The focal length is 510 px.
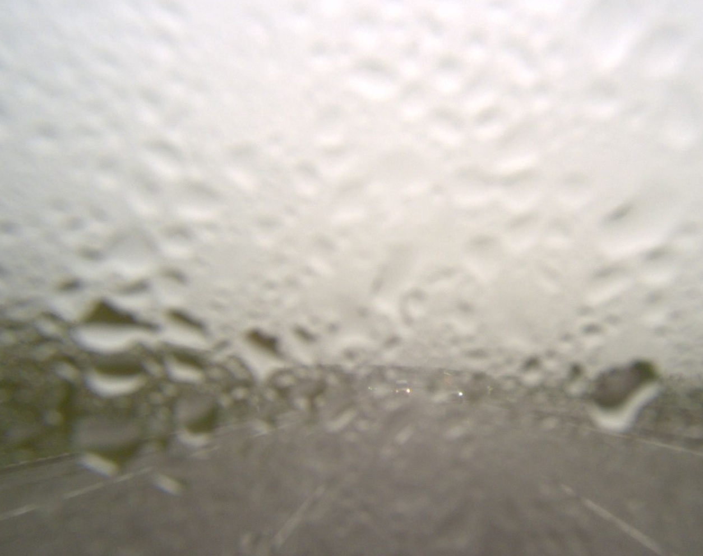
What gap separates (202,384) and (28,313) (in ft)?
55.0

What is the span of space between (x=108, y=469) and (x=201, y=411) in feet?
61.6

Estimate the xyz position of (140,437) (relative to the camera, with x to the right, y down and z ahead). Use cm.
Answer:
(-725, 560, 1787)

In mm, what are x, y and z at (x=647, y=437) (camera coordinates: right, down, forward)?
(8489, 4459, 13141)

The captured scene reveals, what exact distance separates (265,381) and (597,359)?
51469 mm

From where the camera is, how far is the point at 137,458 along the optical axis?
13.0 metres

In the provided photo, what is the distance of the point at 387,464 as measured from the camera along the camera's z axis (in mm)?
10333

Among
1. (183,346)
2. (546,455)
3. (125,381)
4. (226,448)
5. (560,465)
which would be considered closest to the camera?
(560,465)

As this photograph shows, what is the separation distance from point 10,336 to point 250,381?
62.5 ft

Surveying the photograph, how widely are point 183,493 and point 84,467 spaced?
4.93 m

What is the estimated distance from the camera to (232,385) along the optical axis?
40.8 metres

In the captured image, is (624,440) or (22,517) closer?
(22,517)

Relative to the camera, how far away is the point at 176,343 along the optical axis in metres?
60.9

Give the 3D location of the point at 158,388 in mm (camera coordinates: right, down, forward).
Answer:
(-10338, 6158, 28388)

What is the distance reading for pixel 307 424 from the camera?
22.7 meters

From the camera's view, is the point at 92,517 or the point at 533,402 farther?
the point at 533,402

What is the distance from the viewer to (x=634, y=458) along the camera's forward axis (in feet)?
32.2

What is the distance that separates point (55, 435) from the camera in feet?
56.2

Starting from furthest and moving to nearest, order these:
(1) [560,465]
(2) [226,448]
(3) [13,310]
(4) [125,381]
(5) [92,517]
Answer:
1. (3) [13,310]
2. (4) [125,381]
3. (2) [226,448]
4. (1) [560,465]
5. (5) [92,517]

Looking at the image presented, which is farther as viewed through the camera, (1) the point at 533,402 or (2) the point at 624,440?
(1) the point at 533,402

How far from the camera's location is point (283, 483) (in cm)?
861

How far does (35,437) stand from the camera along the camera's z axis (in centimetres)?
1624

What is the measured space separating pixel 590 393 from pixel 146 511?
61.1 ft
